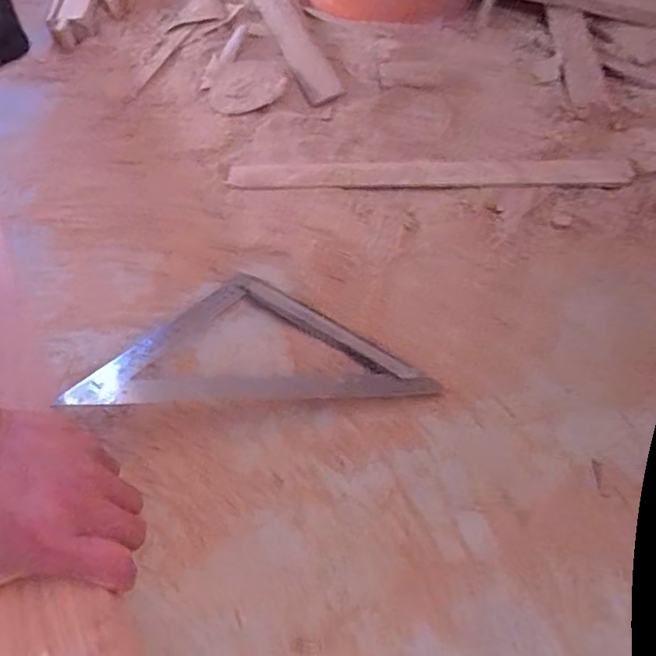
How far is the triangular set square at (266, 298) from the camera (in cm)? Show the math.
Edge pixels: (57, 398), (441, 388)
Real size ≈ 33.7 cm
Apparent size = √((441 − 57)² + (398 − 388)²) = 384 px
Focal length ≈ 570 px
Distance from the camera = focal length × real size / apparent size = 570 × 33.7 / 384 = 50.0 cm
